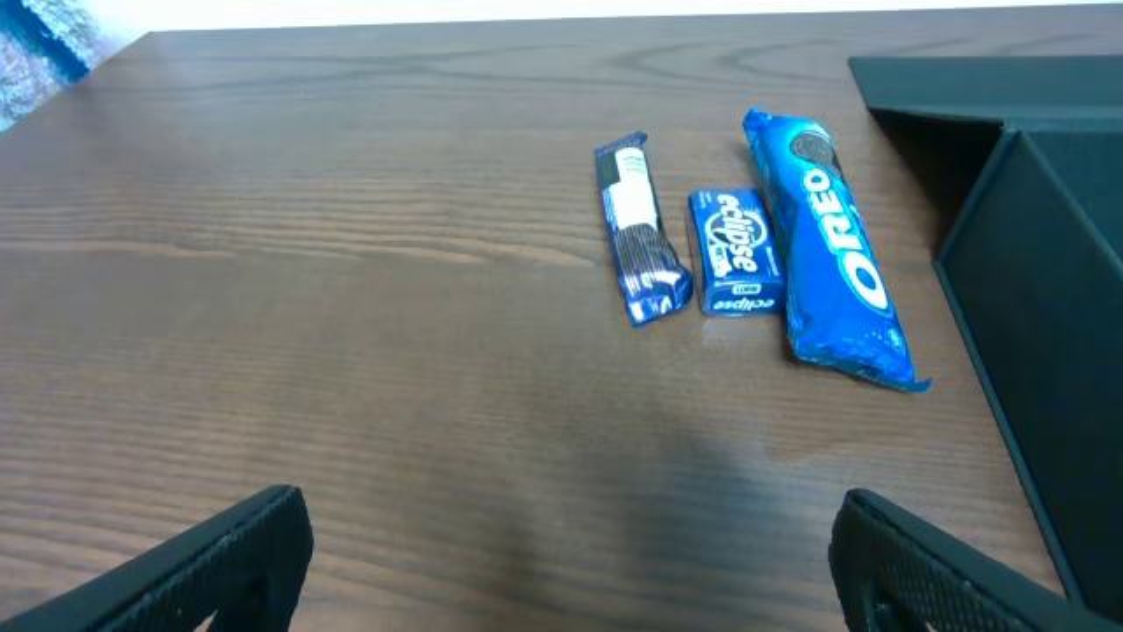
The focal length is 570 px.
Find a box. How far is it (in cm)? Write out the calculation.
Location: (739, 269)
Edge pixels: (694, 257), (774, 246)
Apparent span = sqrt((774 - 694)^2 + (257 - 246)^2) = 81 px
Physical span: about 3.9 cm
Depth = focal length * physical span / apparent span = 570 * 3.9 / 81 = 27.4 cm
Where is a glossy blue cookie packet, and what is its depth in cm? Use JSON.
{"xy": [844, 323], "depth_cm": 23.3}
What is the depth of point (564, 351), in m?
0.278
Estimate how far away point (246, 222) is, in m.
0.367
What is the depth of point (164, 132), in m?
0.457
